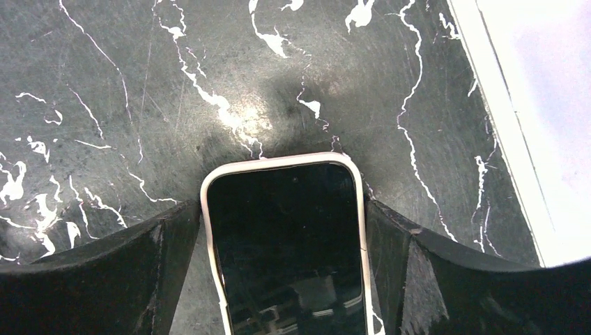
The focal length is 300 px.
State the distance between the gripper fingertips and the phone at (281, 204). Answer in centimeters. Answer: It measures 0.3 cm.
